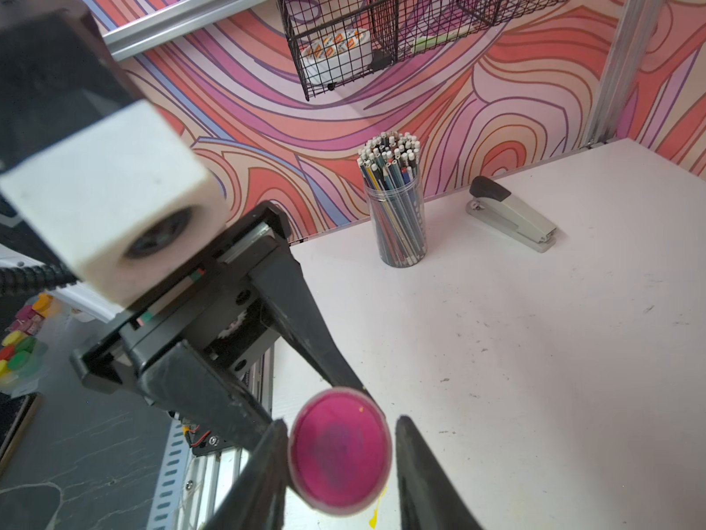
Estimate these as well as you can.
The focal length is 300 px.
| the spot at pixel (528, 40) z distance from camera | 51 cm |
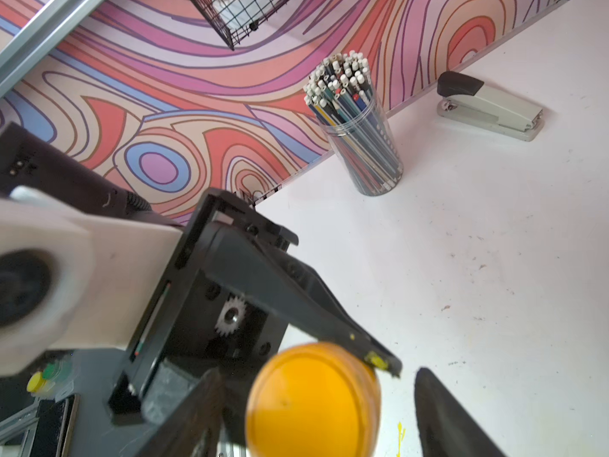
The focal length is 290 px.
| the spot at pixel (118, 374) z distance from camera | 13 cm |
